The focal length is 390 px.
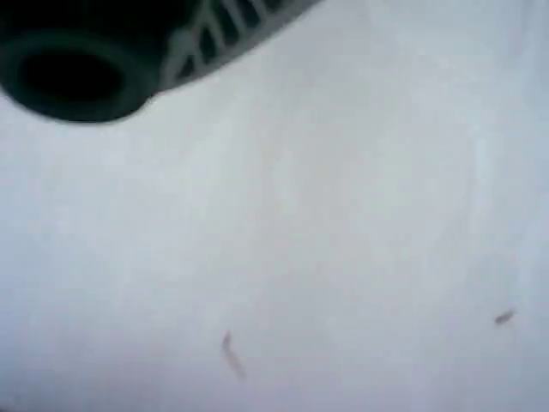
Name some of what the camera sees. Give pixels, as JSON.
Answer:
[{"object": "black sleeve", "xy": [69, 77]}]

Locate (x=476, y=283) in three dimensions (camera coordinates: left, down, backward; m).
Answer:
(-0.122, 0.049, -0.231)

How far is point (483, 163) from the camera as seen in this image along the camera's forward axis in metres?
0.20

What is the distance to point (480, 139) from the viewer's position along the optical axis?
0.659 feet

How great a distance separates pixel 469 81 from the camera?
7.52 inches

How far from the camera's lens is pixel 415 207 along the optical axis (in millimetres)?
216

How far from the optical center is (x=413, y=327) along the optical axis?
0.803ft

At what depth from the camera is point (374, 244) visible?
22.5cm

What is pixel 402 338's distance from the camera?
24.8cm

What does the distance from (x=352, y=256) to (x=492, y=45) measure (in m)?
0.13

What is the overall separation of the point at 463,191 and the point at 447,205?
11 mm

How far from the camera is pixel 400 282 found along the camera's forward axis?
23.4 centimetres

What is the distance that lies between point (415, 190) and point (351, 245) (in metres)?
0.05

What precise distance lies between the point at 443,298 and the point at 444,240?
3.9 centimetres

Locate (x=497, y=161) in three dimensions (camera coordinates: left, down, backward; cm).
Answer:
(-11.9, -2.0, -20.4)
